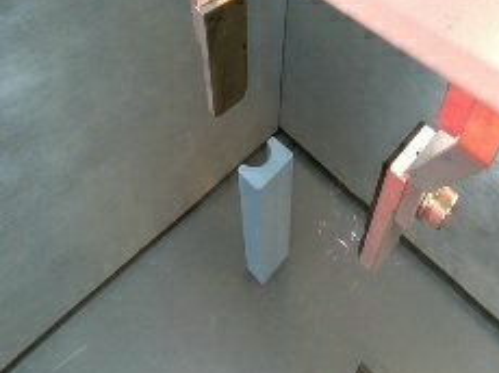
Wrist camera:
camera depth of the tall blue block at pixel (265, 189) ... 251 mm
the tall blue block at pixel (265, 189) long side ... 98 mm
